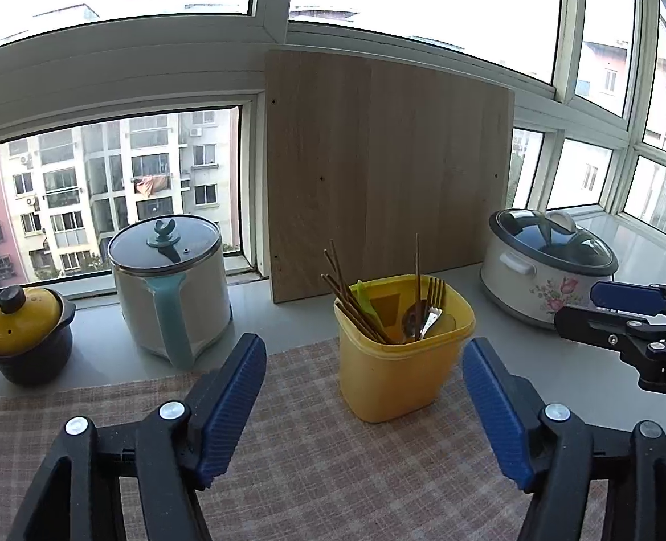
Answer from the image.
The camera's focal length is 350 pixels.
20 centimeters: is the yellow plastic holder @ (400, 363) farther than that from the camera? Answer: yep
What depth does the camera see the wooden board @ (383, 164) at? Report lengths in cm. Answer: Depth: 57.8 centimeters.
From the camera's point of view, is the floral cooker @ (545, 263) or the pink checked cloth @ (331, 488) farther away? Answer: I'd go with the floral cooker.
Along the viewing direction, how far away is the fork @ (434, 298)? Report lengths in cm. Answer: Roughly 42.2 centimeters from the viewpoint.
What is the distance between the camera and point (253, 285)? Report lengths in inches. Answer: Depth: 25.0 inches.
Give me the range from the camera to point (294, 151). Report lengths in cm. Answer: Its depth is about 50.9 centimeters.
